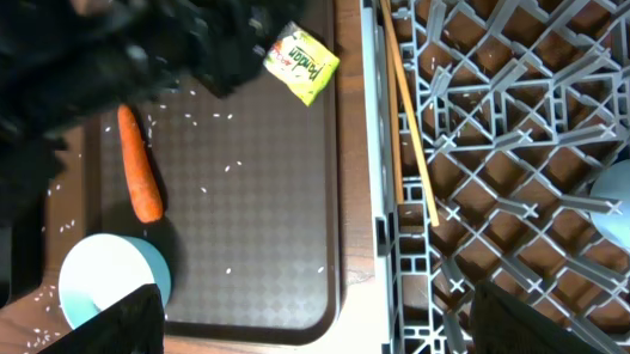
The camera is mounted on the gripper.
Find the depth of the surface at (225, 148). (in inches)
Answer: Estimated at 16.6 in.
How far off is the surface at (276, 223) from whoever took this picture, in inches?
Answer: About 16.1 in.
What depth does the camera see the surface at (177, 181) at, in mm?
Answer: Roughly 436 mm from the viewpoint.
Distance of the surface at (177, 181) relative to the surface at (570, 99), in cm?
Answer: About 39.9 cm apart.
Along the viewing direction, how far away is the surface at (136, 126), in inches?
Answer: Its depth is about 17.3 in.
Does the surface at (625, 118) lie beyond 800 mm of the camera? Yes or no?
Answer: No.
